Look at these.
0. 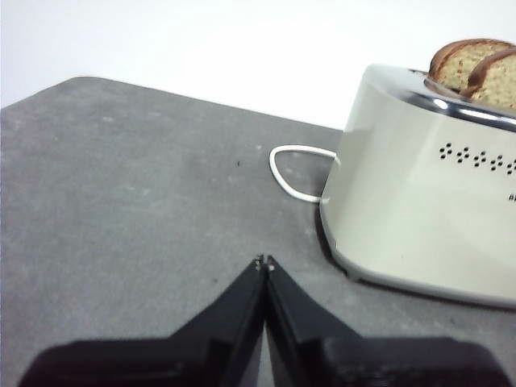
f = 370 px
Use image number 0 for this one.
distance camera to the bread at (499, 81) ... 34.6 centimetres.
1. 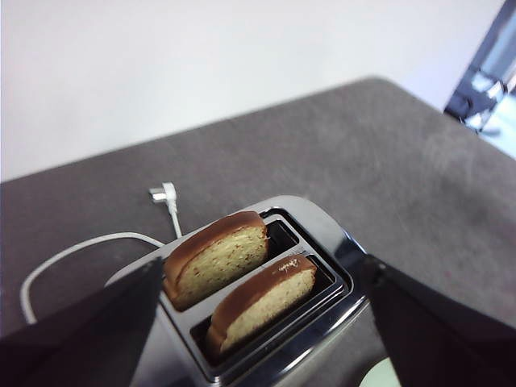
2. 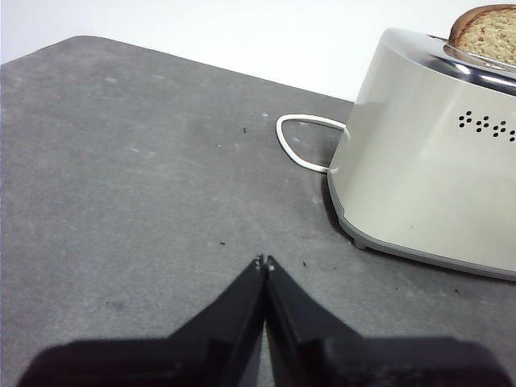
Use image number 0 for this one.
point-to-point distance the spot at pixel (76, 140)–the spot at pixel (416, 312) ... 46.1 centimetres.
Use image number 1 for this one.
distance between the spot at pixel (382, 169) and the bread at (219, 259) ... 53.6 centimetres.
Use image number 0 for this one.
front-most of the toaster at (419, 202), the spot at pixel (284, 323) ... The spot at pixel (284, 323).
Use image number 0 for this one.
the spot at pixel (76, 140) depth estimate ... 49.8 centimetres.
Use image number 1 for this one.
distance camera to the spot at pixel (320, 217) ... 41.0 centimetres.
